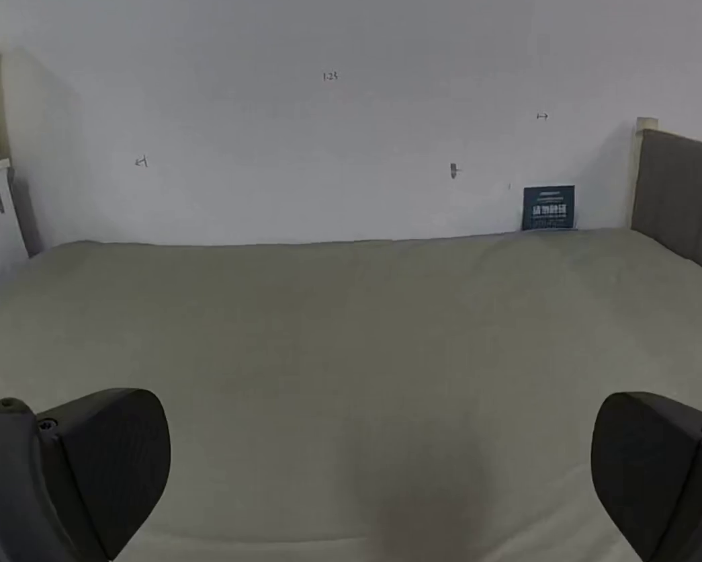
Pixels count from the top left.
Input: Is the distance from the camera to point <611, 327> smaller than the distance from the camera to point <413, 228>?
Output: Yes.
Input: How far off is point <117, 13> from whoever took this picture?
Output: Looks like 0.844 metres.
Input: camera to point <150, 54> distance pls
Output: Close to 0.909 metres.
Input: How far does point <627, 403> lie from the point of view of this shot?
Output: Its depth is about 0.074 metres.
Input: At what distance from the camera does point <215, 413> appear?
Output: The camera is 0.532 metres from point <215, 413>.
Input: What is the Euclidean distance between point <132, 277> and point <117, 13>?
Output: 0.813 metres or so.
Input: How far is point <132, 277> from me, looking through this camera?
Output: Approximately 0.946 metres.
